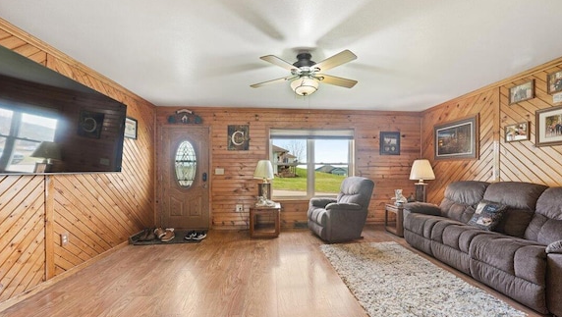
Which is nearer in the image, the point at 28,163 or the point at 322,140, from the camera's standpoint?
the point at 28,163

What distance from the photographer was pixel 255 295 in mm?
2362

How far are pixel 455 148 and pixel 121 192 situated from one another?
5.58 meters

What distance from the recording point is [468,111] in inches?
164

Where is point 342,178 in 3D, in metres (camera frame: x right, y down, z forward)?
(1.34, 0.43, 5.46)

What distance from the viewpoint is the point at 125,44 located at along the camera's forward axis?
2.51 metres

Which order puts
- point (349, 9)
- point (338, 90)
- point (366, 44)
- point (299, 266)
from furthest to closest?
1. point (338, 90)
2. point (299, 266)
3. point (366, 44)
4. point (349, 9)

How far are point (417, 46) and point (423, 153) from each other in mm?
3415

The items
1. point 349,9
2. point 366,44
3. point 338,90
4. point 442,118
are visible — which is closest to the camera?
point 349,9

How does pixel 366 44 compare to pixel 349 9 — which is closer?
pixel 349 9

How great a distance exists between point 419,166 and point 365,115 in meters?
1.51

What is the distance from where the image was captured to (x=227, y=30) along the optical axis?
2.24m

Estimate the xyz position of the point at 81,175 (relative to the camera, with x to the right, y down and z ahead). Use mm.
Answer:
(-2433, 207, 3123)

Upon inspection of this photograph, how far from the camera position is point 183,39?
242 centimetres

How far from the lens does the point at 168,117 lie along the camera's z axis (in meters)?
5.05

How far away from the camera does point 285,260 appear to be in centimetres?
326

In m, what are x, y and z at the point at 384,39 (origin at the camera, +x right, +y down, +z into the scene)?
(0.98, -1.12, 2.39)

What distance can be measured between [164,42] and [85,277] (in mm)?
2657

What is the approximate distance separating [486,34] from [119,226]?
506 centimetres

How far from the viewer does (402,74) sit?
326cm

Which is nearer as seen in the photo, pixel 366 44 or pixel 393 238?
pixel 366 44

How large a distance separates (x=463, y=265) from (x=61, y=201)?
4.45m

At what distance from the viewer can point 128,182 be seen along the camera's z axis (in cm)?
406
